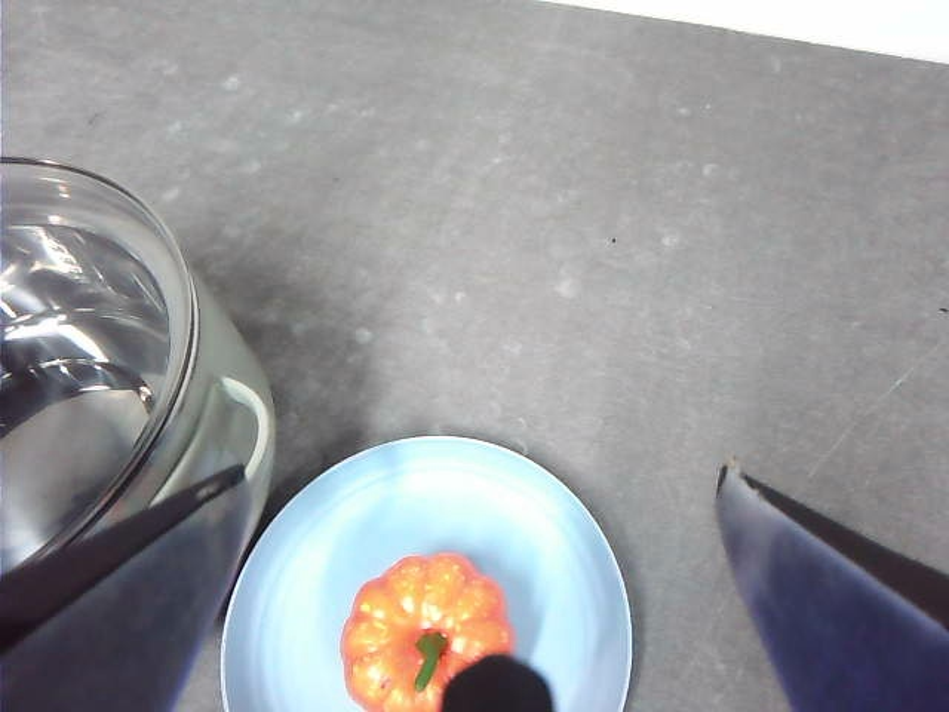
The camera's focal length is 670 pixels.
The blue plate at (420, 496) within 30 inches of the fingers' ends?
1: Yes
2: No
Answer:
1: Yes
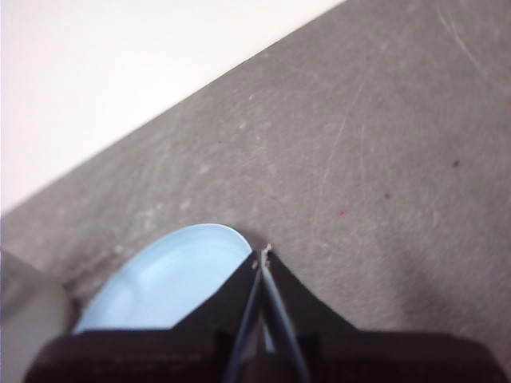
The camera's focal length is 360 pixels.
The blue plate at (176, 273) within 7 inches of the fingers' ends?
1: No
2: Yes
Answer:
1: No
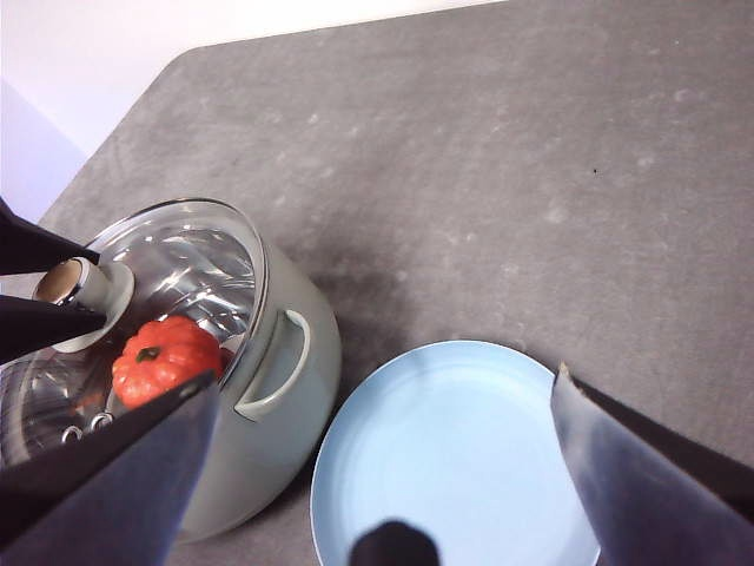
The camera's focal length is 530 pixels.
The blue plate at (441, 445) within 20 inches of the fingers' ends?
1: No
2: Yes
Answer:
2: Yes
